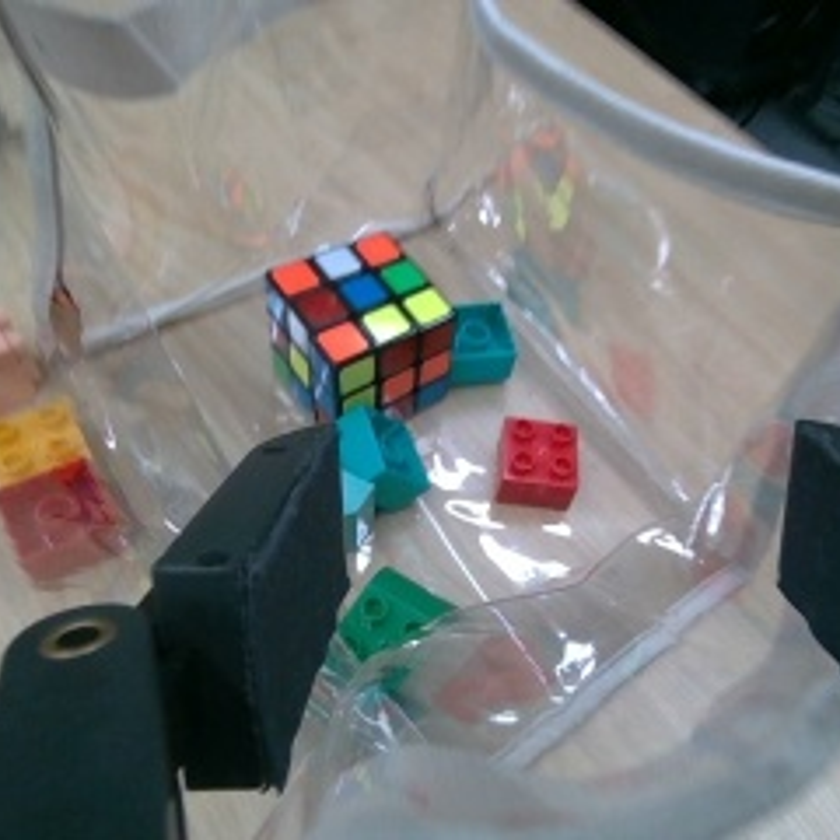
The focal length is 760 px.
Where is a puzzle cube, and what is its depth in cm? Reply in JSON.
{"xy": [358, 309], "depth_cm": 29.2}
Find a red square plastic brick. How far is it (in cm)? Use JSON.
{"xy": [540, 446], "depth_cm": 31.9}
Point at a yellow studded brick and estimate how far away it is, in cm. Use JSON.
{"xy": [33, 442], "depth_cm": 27.8}
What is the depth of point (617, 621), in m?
0.298
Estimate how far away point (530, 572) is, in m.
0.304
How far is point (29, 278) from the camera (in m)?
0.348
